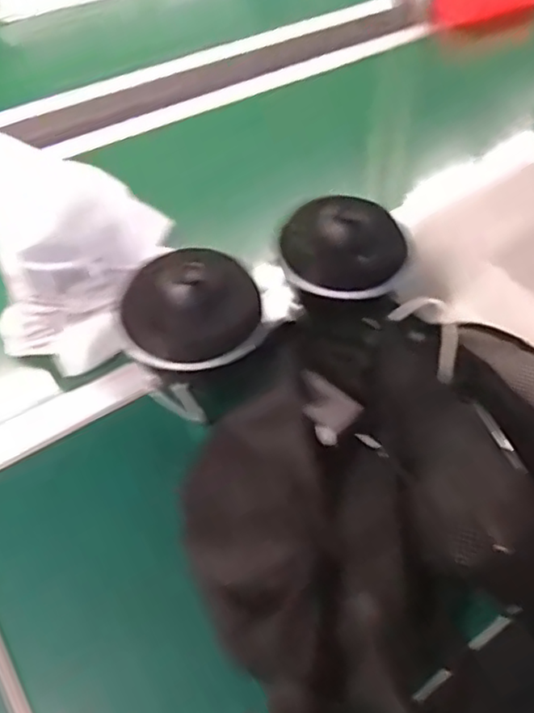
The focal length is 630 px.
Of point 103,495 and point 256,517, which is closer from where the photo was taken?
point 256,517

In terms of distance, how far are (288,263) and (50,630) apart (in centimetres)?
46.5

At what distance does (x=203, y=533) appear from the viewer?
44.4 cm

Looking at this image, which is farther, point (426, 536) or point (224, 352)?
point (224, 352)

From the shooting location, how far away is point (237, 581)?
0.431 meters

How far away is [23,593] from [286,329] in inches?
15.58

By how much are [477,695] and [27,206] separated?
2.922ft

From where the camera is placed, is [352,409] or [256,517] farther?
[352,409]

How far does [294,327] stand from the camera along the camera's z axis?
0.644 metres

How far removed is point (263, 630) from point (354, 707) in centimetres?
7.4

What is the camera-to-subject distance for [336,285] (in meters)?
0.581

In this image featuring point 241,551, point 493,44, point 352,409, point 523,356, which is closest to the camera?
point 241,551

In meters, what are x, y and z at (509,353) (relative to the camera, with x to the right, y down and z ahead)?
(0.225, -0.003, 0.580)

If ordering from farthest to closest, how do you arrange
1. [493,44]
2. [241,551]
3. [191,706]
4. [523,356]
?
[493,44] > [191,706] > [523,356] > [241,551]

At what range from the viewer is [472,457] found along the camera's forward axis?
1.623ft

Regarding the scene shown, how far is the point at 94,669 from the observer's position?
0.685 m

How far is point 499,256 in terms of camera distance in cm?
73.0

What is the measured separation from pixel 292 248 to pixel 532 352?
0.242 meters

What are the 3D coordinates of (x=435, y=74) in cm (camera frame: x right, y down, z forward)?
(32.2, -53.7, 118.0)

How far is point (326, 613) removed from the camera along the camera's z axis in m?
0.418

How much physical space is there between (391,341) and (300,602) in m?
0.254

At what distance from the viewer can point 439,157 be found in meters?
1.302

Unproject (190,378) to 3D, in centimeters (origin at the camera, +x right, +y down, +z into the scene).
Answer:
(-6.6, 1.9, 54.3)
